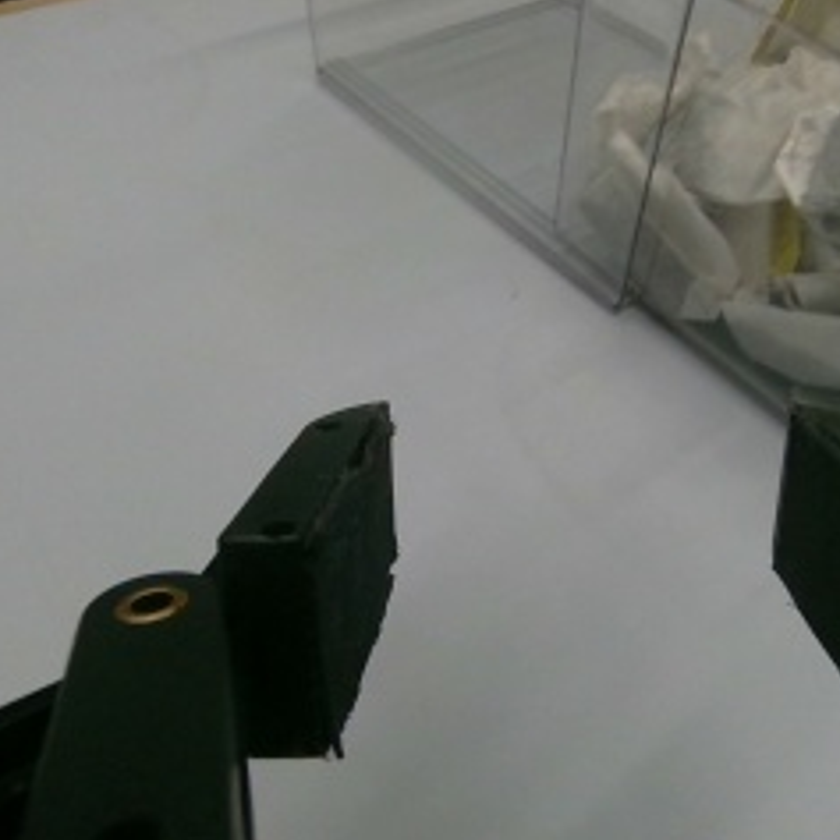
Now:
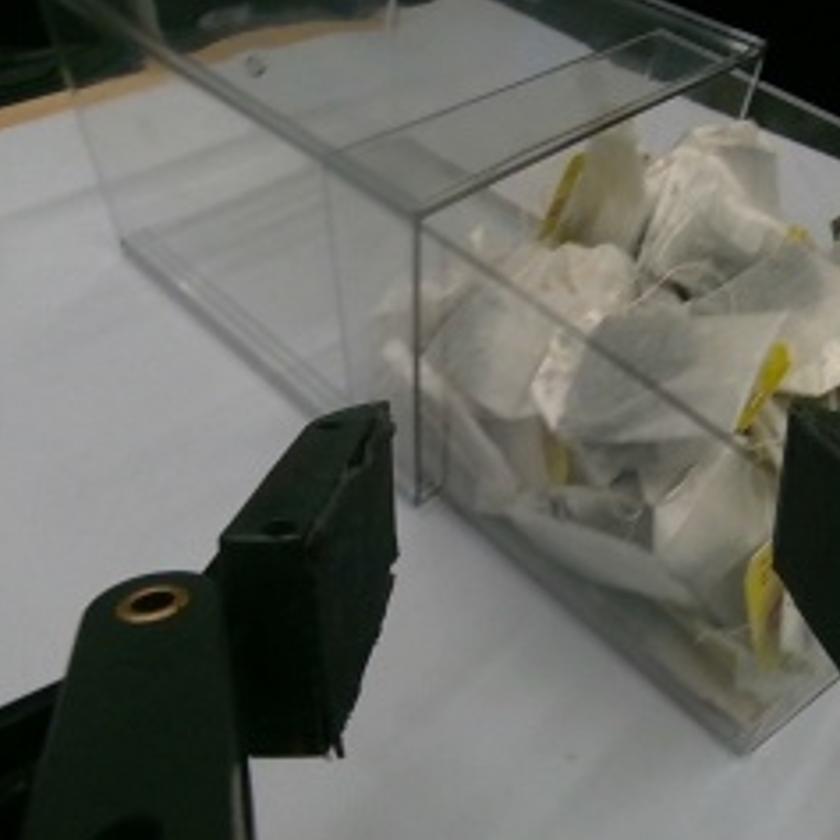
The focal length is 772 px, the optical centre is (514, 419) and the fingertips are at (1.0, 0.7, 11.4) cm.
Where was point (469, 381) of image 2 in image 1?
[697, 172]
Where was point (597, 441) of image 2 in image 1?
out of view
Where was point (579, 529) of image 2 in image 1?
[806, 315]
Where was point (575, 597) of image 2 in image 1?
[780, 399]
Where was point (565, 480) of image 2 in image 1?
[793, 268]
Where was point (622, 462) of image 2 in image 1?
out of view
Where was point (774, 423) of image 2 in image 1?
out of view
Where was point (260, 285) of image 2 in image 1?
[463, 112]
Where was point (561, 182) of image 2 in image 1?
[782, 1]
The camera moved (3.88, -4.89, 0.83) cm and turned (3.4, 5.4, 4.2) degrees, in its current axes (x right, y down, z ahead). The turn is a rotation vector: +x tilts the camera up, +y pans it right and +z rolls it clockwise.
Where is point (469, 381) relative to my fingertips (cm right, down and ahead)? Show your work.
In image 1: (697, 172)
Lens distortion: small
With the camera's turn undone = (697, 172) rotated by (-3.4, -5.4, -4.2) degrees = (603, 216)
Disparity in y = 216 − 381 = -165 px
Pixels from centre = 216 − 419 = -203 px
Depth = (focal length × move down − pixels from centre × move ahead) / disparity = (772 × (-4.89) − (-203) × 0.83) / (-165) = (-3775.08 − (-168.49)) / (-165) = -3606.59 / (-165) = 21.9 cm
Right of the camera = (x − centre x) × depth / focal length = (469 − 514) × 21.9 / 772 = -1.3 cm
Down from the camera = (y − centre y) × depth / focal length = (381 − 419) × 21.9 / 772 = -1.1 cm
From the fingertips = (right, down, depth) − fingertips = (-1.3, -1.1, 21.9) − (1.0, 0.7, 11.4) = (-2.3, -1.8, 10.5) cm
Between the fingers? no
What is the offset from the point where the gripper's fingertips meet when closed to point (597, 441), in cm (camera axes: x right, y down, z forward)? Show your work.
In image 1: out of view, so can't triangulate
Estimated depth ≈ 19.4 cm
Right of the camera = (x − centre x) × depth / focal length = (597 − 514) × 19.4 / 772 = 2.1 cm
Down from the camera = (y − centre y) × depth / focal length = (441 − 419) × 19.4 / 772 = 0.6 cm
From the fingertips = (right, down, depth) − fingertips = (2.1, 0.6, 19.4) − (1.0, 0.7, 11.4) = (1.1, -0.1, 8.0) cm
Between the fingers? no
